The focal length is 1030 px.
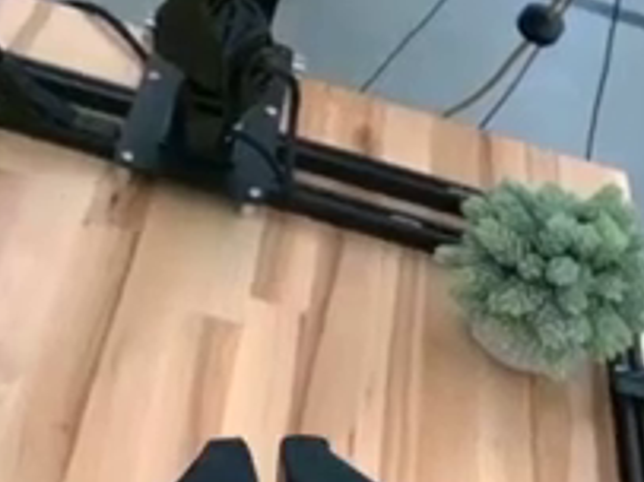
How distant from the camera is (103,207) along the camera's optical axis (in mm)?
802

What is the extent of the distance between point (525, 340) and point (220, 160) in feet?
0.911

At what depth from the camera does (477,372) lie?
0.809m

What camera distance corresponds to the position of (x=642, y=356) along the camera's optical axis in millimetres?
842

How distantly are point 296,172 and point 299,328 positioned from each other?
0.549ft

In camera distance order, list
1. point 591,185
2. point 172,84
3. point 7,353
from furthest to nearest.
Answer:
point 591,185, point 172,84, point 7,353

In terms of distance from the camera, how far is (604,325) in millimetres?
751

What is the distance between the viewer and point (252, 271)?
2.649ft

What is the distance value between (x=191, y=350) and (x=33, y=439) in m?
0.139

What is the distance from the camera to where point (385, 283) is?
0.842 metres

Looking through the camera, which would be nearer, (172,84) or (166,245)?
(166,245)

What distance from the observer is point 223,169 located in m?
0.840

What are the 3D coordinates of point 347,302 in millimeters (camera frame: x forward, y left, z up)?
(816, -17, -50)

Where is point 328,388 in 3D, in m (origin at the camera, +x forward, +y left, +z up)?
(0.753, -0.002, -0.109)

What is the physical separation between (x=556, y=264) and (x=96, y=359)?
32.5 cm

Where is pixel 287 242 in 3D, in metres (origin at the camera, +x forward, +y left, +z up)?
(0.841, 0.031, -0.002)

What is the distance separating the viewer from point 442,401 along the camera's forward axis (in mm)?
778

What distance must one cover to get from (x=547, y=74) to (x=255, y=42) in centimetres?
231.0

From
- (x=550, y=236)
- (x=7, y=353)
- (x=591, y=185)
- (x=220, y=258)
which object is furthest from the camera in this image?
(x=591, y=185)

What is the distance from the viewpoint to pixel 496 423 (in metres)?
0.780

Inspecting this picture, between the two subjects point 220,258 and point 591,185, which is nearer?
point 220,258

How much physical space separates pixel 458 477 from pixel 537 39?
0.907m
